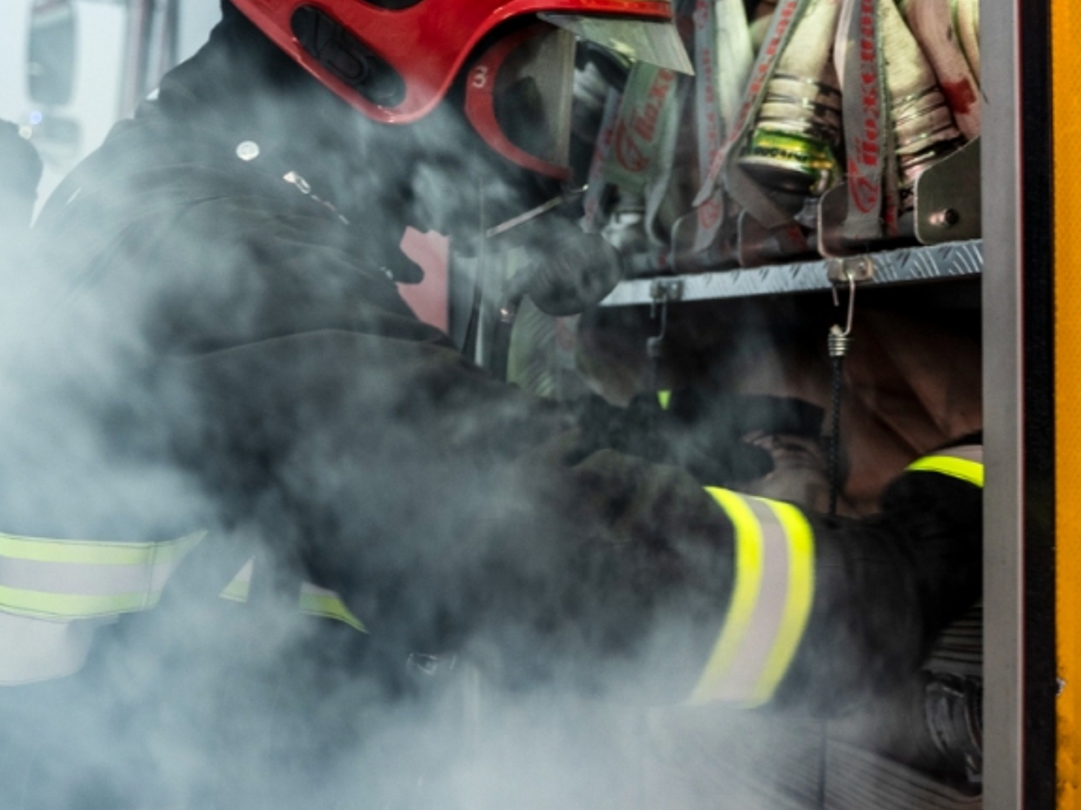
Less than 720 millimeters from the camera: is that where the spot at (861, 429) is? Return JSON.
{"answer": false}
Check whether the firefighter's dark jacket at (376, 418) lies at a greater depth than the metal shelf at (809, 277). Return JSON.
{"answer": false}
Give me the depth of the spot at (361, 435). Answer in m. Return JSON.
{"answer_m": 0.869}
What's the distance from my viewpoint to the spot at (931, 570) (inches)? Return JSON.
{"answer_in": 35.9}
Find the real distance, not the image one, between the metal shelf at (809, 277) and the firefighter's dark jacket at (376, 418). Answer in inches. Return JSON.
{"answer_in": 17.5}
